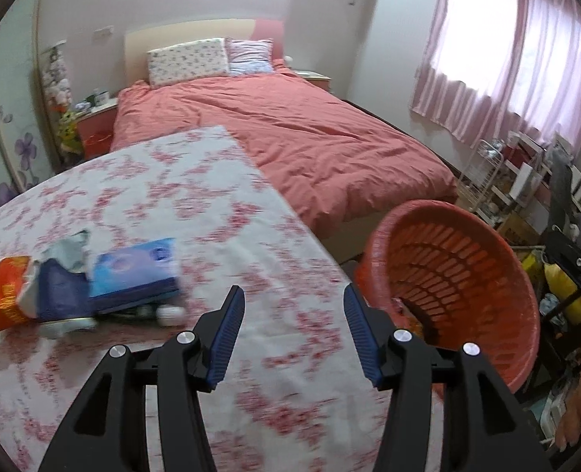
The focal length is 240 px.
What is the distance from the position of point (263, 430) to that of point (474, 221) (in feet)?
1.218

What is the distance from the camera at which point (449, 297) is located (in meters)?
0.365

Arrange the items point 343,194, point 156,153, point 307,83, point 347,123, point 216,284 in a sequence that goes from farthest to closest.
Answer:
point 307,83
point 347,123
point 343,194
point 156,153
point 216,284

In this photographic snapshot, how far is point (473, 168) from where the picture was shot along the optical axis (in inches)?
67.56

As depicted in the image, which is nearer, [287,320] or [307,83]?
[287,320]

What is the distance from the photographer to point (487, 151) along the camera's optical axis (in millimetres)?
1320

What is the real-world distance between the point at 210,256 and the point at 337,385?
0.139 meters

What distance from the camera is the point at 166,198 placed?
0.772 ft

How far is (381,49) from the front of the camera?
2047 mm

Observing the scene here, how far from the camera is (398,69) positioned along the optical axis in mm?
2005

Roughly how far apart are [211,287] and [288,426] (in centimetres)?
11.4

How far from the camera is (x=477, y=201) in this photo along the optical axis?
5.035ft

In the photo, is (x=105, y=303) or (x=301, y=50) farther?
(x=301, y=50)

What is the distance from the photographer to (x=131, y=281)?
0.136 meters

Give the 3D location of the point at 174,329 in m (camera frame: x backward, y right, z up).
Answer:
(-0.148, -0.082, -0.066)

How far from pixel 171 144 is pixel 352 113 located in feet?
4.002

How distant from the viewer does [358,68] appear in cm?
243.7

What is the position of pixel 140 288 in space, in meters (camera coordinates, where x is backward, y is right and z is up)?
(-0.136, -0.099, -0.035)

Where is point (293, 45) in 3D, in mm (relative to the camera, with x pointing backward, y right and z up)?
(-1971, 24, 1998)

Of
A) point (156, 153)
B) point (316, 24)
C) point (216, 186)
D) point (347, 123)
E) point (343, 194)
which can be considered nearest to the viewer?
point (216, 186)

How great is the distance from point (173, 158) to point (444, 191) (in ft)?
3.689

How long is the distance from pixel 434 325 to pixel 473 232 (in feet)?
0.683

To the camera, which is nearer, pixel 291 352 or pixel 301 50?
pixel 291 352
